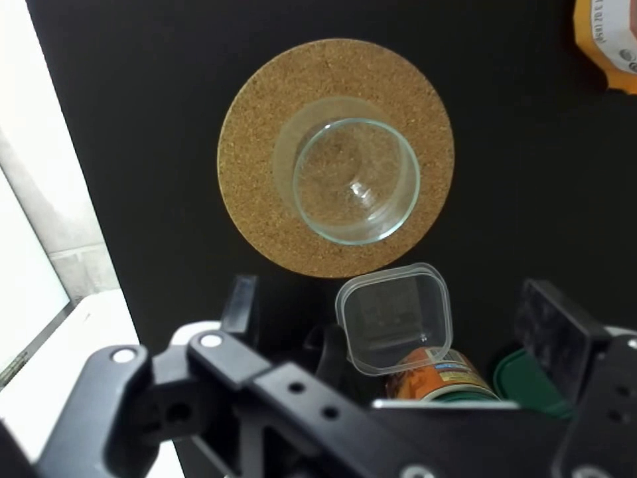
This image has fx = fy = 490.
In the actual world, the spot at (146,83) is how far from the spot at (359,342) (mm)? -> 265mm
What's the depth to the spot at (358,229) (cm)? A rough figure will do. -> 30cm
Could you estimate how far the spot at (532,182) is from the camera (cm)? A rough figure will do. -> 40cm
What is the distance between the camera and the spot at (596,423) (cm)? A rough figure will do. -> 8cm
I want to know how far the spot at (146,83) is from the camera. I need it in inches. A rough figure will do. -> 14in
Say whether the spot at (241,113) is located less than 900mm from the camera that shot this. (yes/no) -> yes
